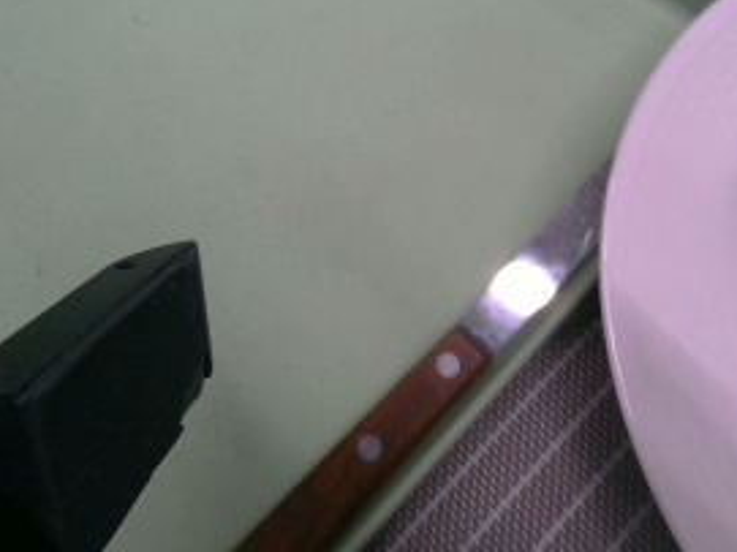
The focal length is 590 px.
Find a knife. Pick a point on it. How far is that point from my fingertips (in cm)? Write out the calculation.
Where the fingertips would meet: pixel (489, 259), depth ~ 11.2 cm
Knife: pixel (305, 520), depth ~ 13.9 cm
Ahead = object depth - fingertip depth = 13.9 - 11.2 = 2.7 cm
Right of the fingertips ~ -4.1 cm
Down from the fingertips ~ 6.3 cm
Straight-line distance = sqrt(ahead**2 + right**2 + down**2) = sqrt(2.7**2 + (-4.1)**2 + 6.3**2) = 8.0 cm
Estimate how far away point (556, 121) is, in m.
0.18
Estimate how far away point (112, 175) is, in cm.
18.8
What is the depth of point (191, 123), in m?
0.19
